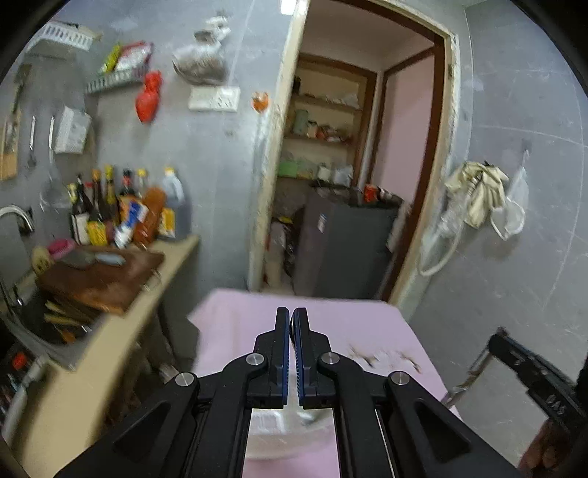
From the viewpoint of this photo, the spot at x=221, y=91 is 58 centimeters away.
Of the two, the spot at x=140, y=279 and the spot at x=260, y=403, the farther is the spot at x=140, y=279.
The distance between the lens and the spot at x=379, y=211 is 123 centimeters.
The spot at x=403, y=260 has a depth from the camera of 102 centimeters.
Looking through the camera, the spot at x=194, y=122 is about 62 centimeters away.
